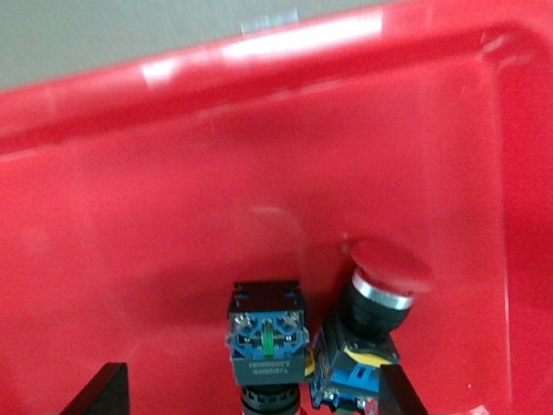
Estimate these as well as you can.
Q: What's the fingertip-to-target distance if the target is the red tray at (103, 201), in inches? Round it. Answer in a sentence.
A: It's 4 inches.
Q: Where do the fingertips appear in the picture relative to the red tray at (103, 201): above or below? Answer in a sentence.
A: The fingertips appear below the red tray at (103, 201) in the picture.
